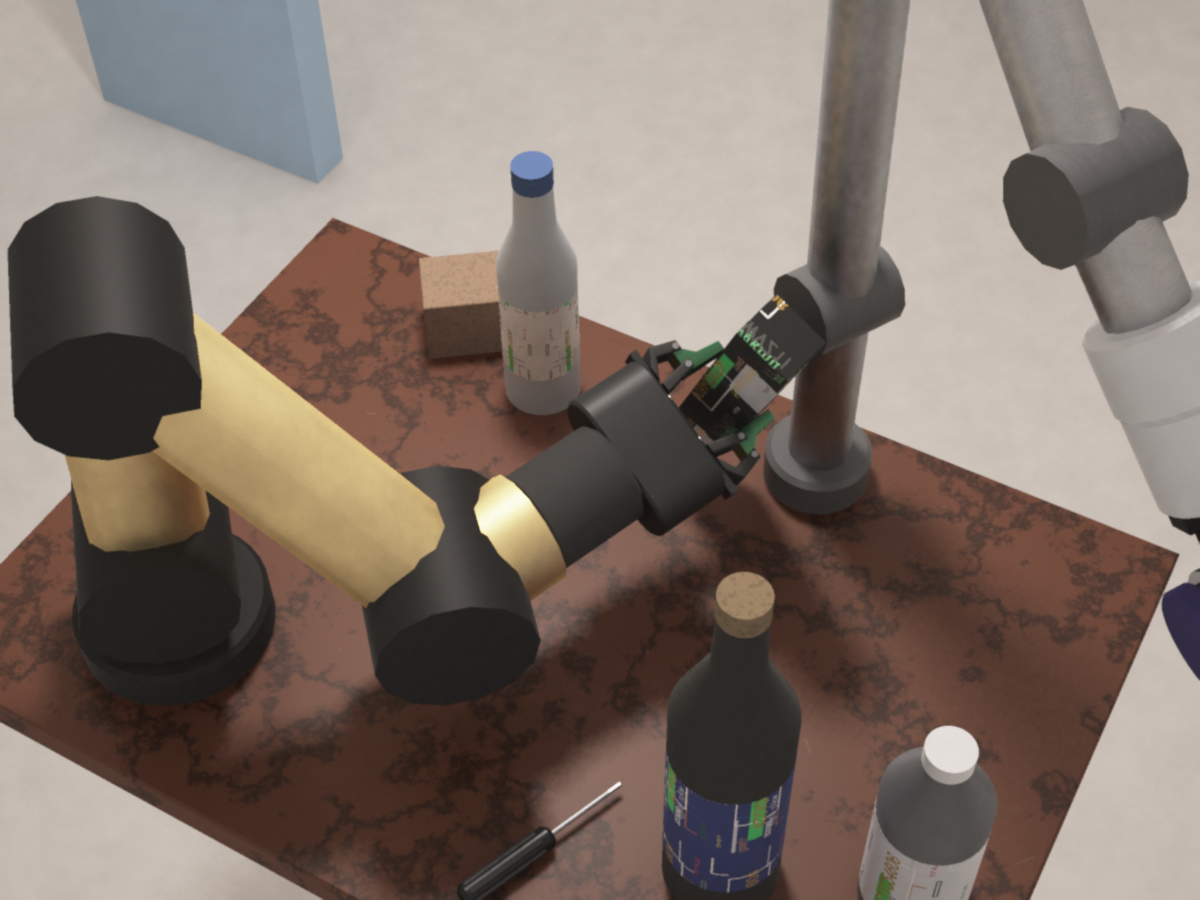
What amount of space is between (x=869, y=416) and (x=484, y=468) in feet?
4.441

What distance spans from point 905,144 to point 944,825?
7.097 feet

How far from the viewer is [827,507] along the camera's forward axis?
51.71 inches

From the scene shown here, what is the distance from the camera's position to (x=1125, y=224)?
858 millimetres

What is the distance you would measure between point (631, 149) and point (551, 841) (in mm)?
2024

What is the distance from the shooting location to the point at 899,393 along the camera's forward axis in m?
2.646

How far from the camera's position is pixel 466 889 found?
3.652 feet

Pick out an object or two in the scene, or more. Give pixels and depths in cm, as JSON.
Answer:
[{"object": "box", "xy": [751, 371], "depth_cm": 113.9}]

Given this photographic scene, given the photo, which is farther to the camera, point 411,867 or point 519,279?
point 519,279

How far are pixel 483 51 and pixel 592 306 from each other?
676mm

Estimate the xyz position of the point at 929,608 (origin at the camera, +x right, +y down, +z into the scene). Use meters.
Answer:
(0.237, 0.114, 1.268)

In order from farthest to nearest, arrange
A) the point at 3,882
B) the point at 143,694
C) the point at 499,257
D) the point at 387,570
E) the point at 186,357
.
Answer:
the point at 3,882 → the point at 499,257 → the point at 143,694 → the point at 387,570 → the point at 186,357

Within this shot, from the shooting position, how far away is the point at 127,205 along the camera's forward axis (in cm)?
103.8

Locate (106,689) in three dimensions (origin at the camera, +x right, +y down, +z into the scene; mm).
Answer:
(-344, 167, 1231)

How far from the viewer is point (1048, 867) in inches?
84.55

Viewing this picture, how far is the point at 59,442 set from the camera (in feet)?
3.333

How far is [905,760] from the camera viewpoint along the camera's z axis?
3.370 feet

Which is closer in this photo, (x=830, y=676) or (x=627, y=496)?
(x=627, y=496)
